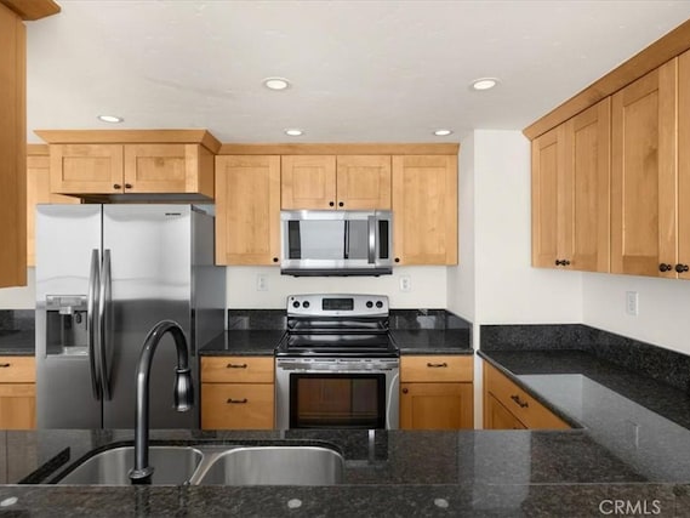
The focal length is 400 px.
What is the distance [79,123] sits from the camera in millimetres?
2366

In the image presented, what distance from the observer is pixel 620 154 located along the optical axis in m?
1.77

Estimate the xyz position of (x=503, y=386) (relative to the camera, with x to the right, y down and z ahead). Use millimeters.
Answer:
(859, 690, 2189)

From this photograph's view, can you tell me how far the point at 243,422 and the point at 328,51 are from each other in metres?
2.16

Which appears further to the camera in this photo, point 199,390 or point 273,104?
point 199,390

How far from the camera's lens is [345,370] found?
249 centimetres

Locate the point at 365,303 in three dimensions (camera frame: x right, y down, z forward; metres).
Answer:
(0.15, 0.34, 3.03)

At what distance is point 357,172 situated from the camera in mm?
2885

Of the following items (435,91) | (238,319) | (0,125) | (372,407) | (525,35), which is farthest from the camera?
(238,319)

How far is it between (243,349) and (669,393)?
2.20 meters

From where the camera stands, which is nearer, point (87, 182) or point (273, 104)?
point (273, 104)

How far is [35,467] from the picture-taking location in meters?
0.99

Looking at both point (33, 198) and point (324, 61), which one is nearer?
point (324, 61)

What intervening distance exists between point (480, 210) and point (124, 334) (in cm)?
230

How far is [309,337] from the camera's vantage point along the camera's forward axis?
2885 millimetres

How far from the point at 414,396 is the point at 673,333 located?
1.37 meters

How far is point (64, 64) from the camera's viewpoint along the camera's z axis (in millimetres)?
1662

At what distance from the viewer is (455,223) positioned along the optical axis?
9.52 ft

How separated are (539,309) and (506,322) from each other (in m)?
0.23

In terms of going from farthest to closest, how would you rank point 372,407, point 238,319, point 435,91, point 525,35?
point 238,319
point 372,407
point 435,91
point 525,35

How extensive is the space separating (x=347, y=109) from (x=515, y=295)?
1.55 metres

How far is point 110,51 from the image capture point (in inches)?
61.0

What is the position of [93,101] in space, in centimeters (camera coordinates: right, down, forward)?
(-129, -81, 204)
